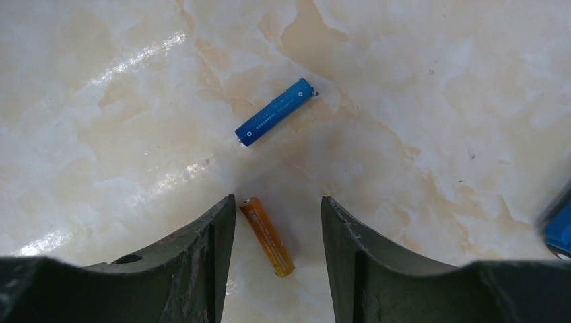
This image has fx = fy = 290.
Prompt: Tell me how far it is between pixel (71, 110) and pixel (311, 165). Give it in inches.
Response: 4.8

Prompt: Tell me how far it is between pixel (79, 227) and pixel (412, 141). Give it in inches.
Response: 7.1

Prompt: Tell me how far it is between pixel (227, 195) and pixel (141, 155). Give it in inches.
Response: 1.9

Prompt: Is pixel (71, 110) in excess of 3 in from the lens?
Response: yes

